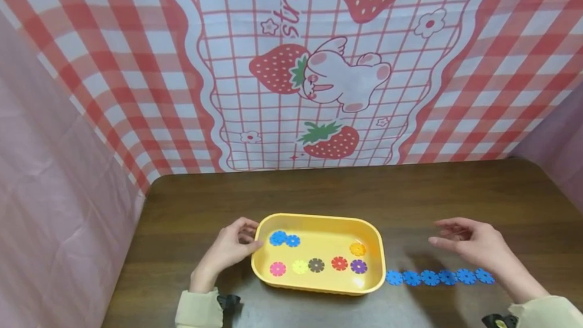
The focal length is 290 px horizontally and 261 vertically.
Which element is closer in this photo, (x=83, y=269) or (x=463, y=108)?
(x=83, y=269)

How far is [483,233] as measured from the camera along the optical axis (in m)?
0.457

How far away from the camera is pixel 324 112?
0.609m

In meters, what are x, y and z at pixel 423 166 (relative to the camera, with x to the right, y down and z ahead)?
(0.344, 0.009, 0.794)

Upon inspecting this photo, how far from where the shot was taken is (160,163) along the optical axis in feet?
2.384

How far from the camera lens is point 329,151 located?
0.719 m

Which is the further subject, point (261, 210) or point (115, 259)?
point (261, 210)

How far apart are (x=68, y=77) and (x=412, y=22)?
1.806ft

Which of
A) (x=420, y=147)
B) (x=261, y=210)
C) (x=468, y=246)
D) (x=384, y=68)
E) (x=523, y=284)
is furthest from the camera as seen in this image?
(x=420, y=147)

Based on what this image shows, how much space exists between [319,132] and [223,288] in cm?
42.1

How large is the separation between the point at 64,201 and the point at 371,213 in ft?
1.979

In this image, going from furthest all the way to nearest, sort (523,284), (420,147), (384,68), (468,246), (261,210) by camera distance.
(420,147)
(261,210)
(384,68)
(468,246)
(523,284)

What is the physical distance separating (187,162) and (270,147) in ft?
0.747

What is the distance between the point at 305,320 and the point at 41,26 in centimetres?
67.1

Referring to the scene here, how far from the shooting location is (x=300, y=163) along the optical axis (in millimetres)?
758

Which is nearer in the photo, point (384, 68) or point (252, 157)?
point (384, 68)

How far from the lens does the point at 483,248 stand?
17.00 inches

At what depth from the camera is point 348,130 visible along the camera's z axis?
2.173ft

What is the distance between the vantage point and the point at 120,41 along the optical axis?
46.7 centimetres

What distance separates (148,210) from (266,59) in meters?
0.480

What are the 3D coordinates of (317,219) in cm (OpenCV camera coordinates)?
(5.6, 13.6, 63.1)

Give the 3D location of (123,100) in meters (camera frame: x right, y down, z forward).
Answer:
(-0.334, -0.141, 0.552)

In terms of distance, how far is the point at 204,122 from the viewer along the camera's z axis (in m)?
0.620
